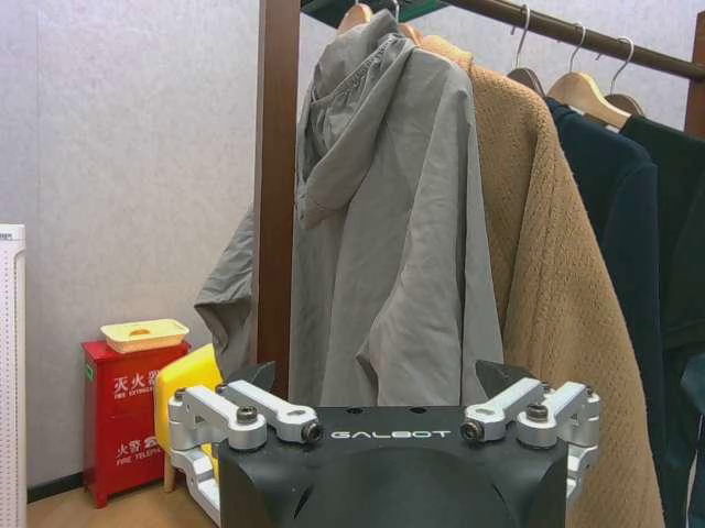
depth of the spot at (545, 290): 30 centimeters
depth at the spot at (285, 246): 41 centimeters
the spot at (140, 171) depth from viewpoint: 130 centimeters
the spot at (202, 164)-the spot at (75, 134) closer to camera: the spot at (75, 134)
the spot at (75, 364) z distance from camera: 127 centimeters
